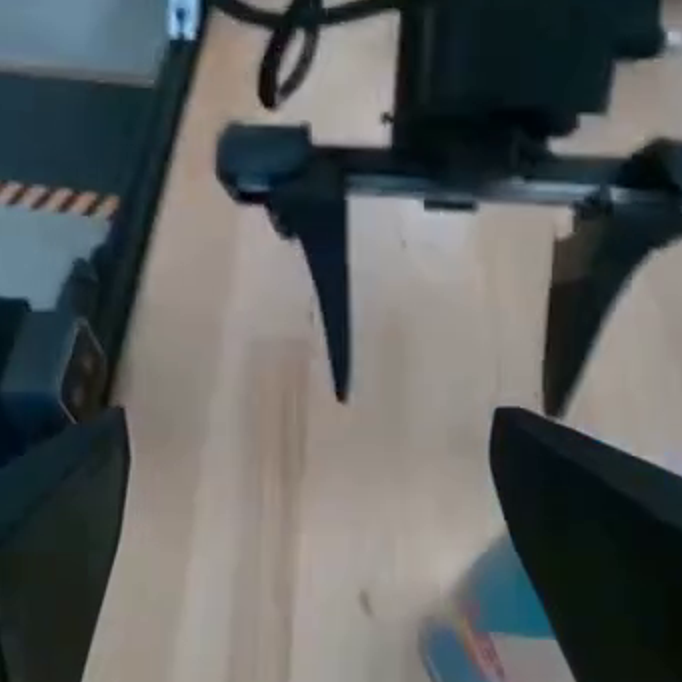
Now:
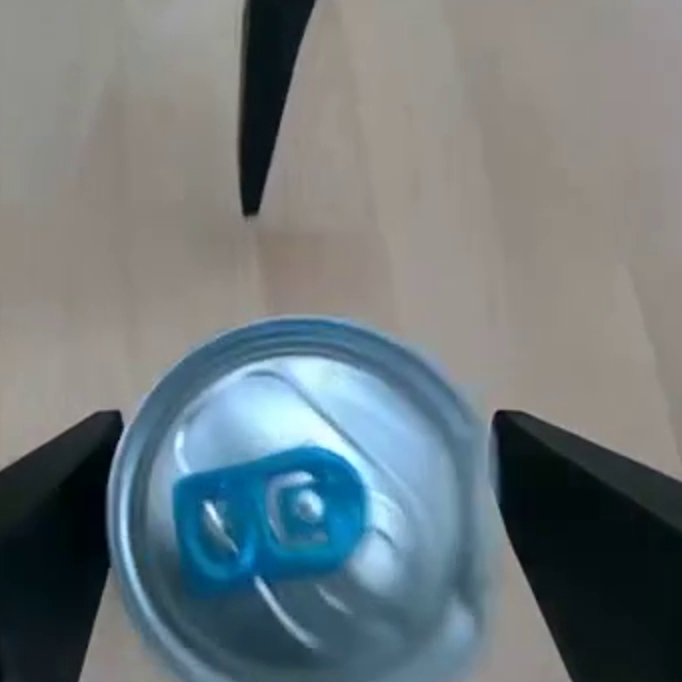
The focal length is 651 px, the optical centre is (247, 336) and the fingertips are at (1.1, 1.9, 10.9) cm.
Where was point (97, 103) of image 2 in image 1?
[385, 326]
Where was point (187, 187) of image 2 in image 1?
[447, 407]
